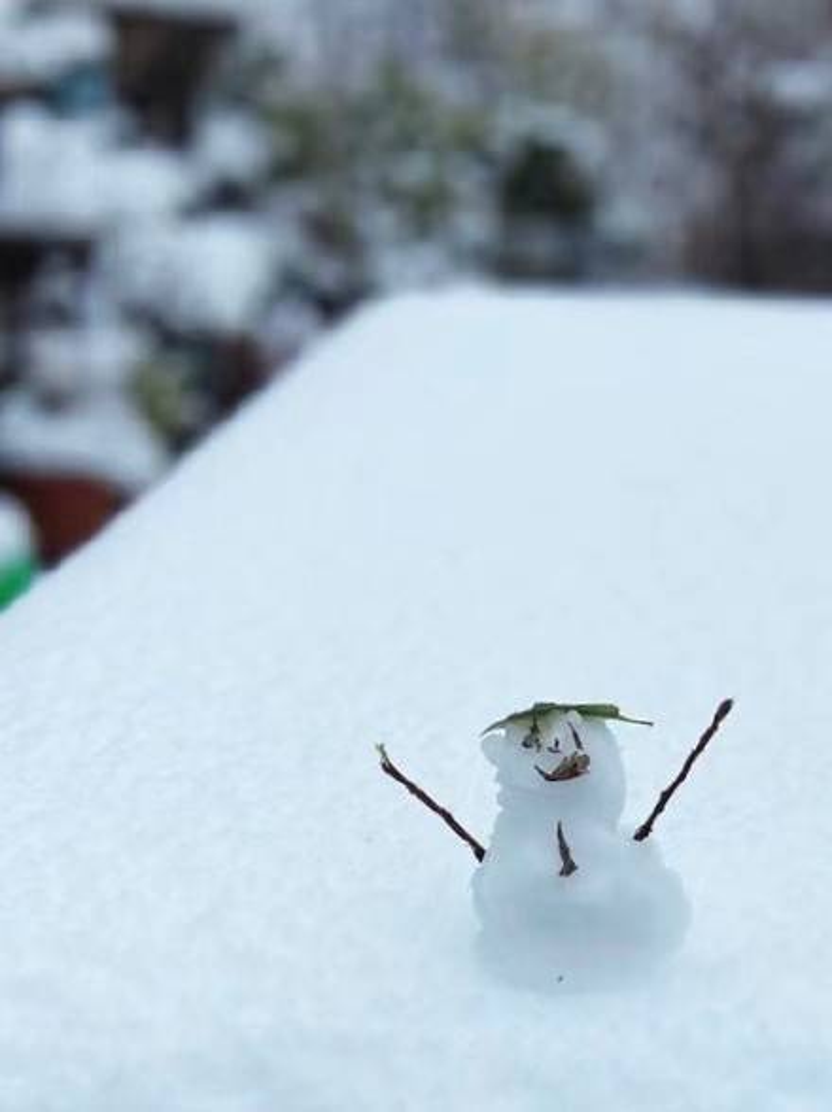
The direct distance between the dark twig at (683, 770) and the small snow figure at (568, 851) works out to 2.5 in.
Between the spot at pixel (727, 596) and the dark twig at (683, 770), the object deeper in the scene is the spot at pixel (727, 596).
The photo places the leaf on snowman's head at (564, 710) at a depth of 39.6 in.
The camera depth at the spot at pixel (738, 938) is 40.8 in.
